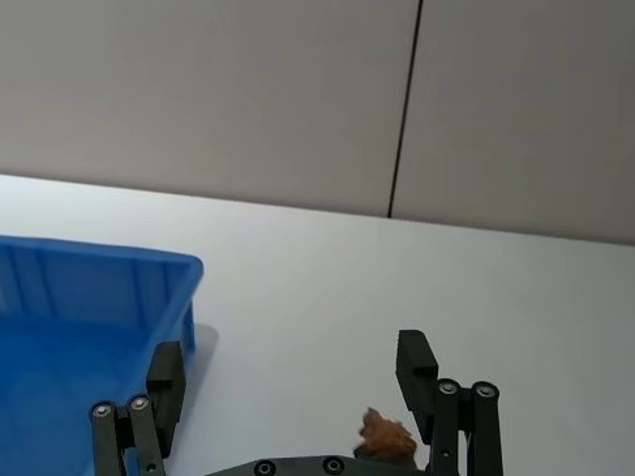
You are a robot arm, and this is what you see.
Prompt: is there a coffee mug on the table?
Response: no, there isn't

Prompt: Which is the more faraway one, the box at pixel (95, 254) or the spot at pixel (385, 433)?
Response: The box.

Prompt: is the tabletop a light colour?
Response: yes, it's white

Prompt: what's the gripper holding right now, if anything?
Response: it doesn't seem to be holding anything, since its fingers are open with nothing gripped between them.

